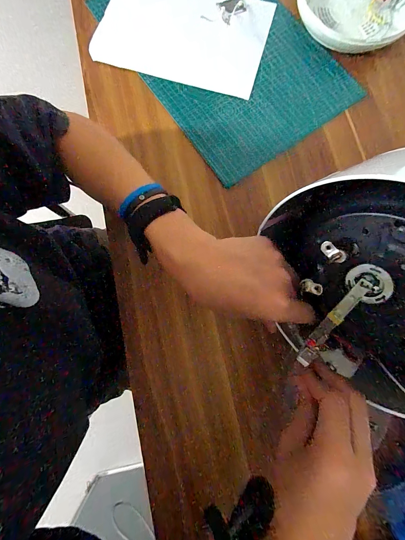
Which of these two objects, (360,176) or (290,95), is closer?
(360,176)

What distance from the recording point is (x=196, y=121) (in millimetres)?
381

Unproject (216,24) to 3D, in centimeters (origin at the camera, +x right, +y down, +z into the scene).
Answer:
(2.6, -44.9, 40.6)

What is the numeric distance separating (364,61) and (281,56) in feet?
0.470

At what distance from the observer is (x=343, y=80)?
0.397 m

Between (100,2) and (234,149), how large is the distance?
40.0 cm

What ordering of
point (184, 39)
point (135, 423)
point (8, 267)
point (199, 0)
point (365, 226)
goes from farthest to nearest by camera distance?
point (135, 423)
point (184, 39)
point (199, 0)
point (8, 267)
point (365, 226)

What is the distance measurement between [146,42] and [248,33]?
7.66 inches

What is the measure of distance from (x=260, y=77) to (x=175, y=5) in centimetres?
19.8

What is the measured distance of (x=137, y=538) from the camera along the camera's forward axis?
0.459 metres

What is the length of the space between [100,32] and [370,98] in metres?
0.474

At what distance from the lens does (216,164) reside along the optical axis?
380 millimetres

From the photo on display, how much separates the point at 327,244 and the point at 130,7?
0.507 m

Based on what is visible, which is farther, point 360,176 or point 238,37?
point 238,37

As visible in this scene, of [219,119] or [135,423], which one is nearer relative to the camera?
[219,119]

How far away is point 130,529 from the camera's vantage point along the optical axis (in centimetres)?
47.1

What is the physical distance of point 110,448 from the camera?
3.271ft

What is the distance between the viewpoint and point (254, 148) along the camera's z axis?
388 millimetres

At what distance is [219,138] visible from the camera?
0.384m

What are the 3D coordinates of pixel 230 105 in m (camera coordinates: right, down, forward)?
(0.046, -0.273, 0.384)

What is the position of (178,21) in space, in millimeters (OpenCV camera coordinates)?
(-42, -447, 396)

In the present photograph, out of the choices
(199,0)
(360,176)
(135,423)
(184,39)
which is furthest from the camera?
(135,423)

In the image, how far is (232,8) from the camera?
391 millimetres
